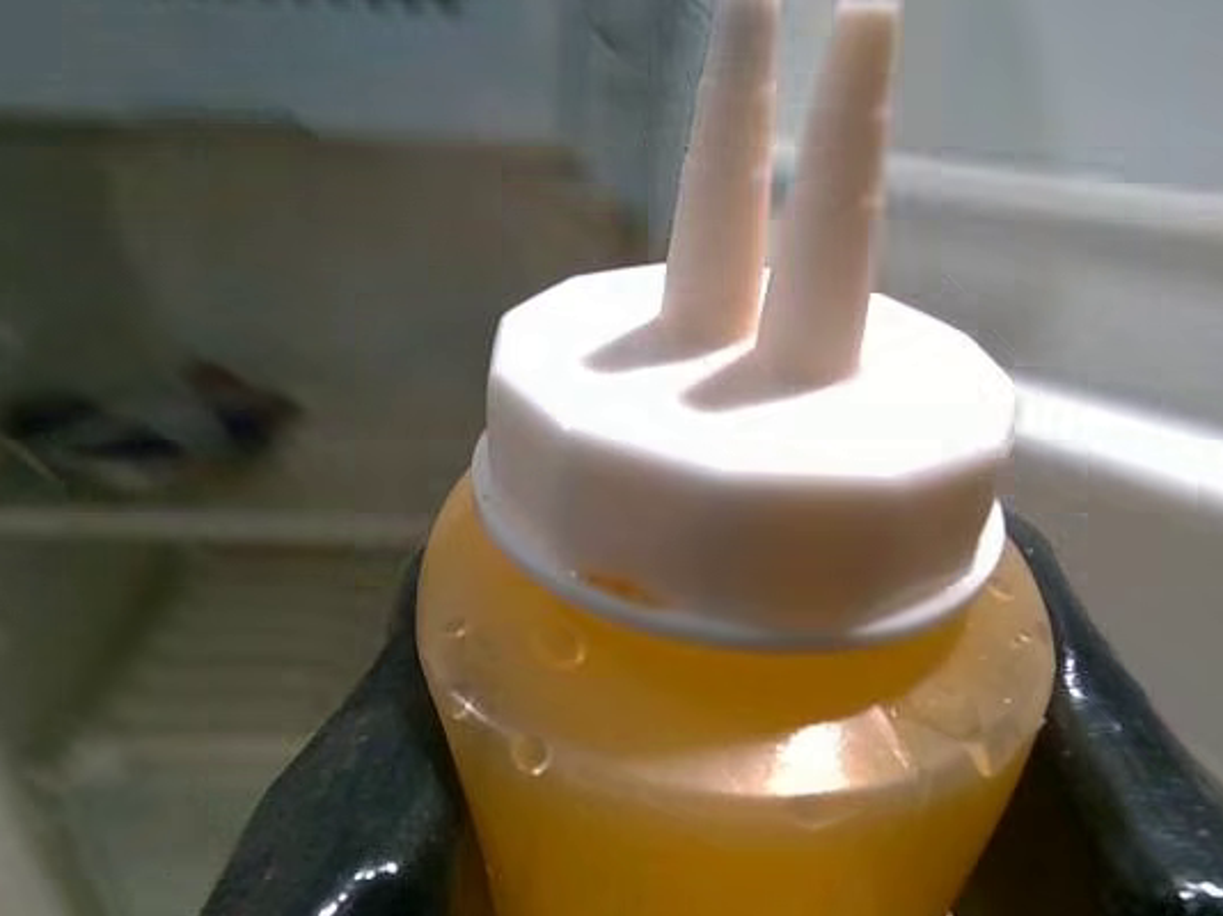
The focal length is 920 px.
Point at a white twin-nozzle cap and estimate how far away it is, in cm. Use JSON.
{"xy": [672, 399], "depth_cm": 5.7}
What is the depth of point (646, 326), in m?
0.066
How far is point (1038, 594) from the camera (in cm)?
6.9
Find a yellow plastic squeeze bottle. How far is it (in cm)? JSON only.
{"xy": [736, 635], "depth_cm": 5.7}
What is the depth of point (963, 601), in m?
0.062
